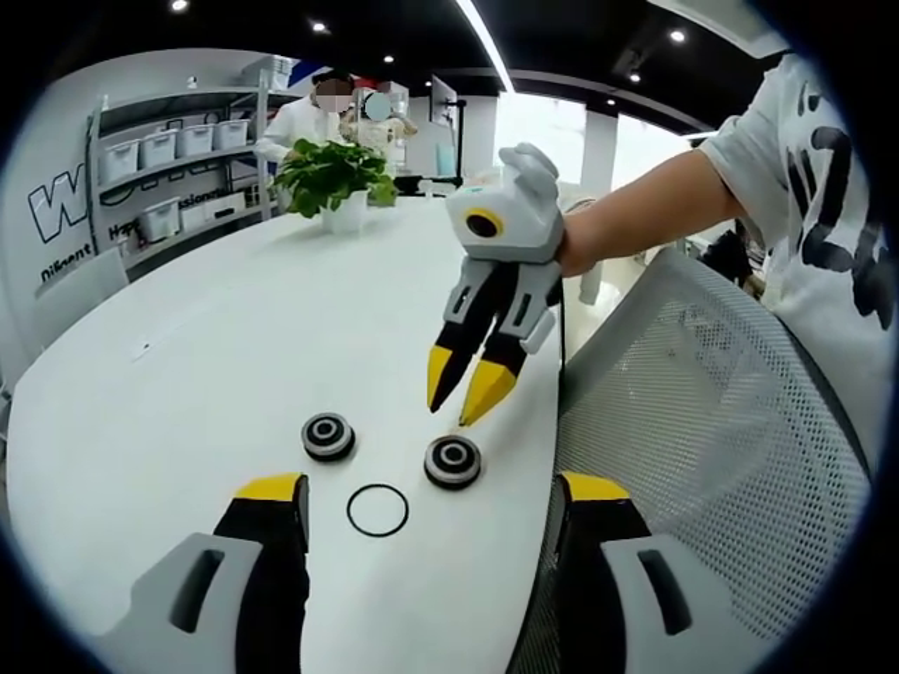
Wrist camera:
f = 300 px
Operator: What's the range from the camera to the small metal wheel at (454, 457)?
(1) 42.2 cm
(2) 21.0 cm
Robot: 2
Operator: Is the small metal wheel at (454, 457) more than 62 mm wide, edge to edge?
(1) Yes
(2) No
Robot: 2
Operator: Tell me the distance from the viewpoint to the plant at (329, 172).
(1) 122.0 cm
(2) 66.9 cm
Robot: 2
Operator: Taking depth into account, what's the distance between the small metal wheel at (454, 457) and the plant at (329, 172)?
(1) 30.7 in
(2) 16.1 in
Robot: 1
